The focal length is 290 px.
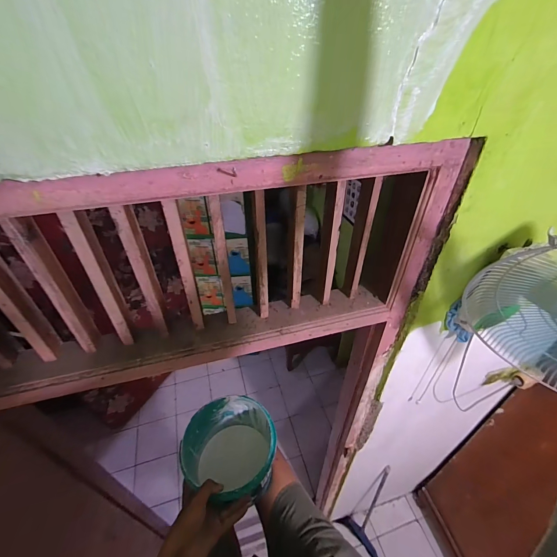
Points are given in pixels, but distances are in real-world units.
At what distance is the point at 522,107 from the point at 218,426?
773mm

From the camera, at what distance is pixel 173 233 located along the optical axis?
46.7cm

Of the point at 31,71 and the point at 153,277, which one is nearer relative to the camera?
the point at 31,71

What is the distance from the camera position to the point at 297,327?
0.627 m

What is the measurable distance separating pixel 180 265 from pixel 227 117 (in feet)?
0.872

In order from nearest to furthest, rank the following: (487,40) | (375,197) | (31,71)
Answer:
1. (31,71)
2. (487,40)
3. (375,197)

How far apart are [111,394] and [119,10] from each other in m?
2.799

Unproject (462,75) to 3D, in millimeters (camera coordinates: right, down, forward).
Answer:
(224, -247, 354)

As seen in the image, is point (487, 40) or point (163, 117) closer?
point (163, 117)

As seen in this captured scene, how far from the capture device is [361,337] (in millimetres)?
861

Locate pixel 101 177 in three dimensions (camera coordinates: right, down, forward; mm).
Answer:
(-202, -115, 342)

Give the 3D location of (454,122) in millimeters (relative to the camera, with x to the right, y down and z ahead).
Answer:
(236, -209, 391)

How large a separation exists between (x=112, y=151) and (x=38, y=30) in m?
0.100

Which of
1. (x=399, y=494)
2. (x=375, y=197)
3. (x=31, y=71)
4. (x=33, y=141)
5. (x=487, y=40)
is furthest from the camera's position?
(x=399, y=494)

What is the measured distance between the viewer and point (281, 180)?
0.403 m

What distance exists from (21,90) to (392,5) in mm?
359

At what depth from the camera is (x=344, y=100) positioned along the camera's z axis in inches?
13.39

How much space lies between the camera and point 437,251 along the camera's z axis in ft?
1.818

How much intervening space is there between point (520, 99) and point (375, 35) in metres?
0.240

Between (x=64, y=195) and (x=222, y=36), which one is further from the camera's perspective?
(x=64, y=195)

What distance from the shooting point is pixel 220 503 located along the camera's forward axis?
0.458 m

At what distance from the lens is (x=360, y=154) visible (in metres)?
0.410

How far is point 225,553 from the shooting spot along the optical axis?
0.618 meters
